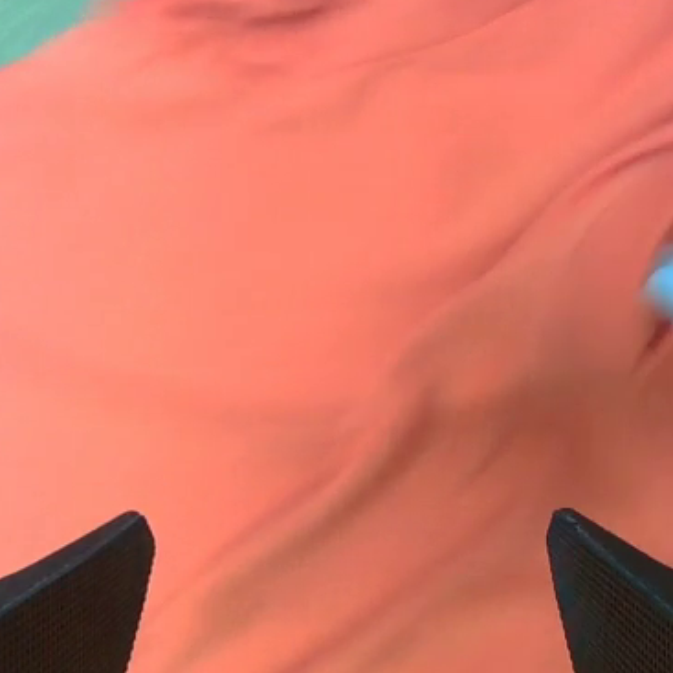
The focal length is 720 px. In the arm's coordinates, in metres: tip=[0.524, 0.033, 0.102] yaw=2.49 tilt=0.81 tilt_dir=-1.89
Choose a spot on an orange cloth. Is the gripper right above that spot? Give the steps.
Orange cloth: at (252, 270)
Going straight down, the gripper lands at: (446, 461)
Error right in the image ≈ -0.067 m
Error up in the image ≈ 0.062 m
Image right, in the arm's axes = (cos(yaw), sin(yaw)) = (cos(2.49), sin(2.49)) = (-0.795, 0.606)
Image up, in the arm's axes = (-sin(yaw), cos(yaw)) = (-0.606, -0.795)
Move = error right * image right + error up * image up = -0.067 * (-0.795, 0.606) + 0.062 * (-0.606, -0.795) = (0.016, -0.090) m
Target = tip + move = (0.524, 0.033) + (0.016, -0.090) = (0.540, -0.057) m
Distance to move = sqrt(0.016^2 + (-0.090)^2) = 0.091 m
Lined up (within 0.02 m)? 0.091 >= 0.02, so no
